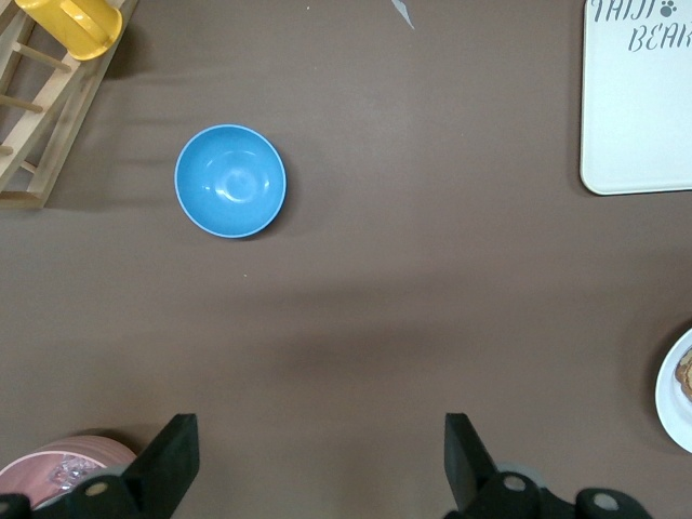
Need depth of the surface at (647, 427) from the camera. 618 millimeters or so.
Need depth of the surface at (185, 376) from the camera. 600 millimeters, roughly.
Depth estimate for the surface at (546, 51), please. Roughly 531 millimeters.
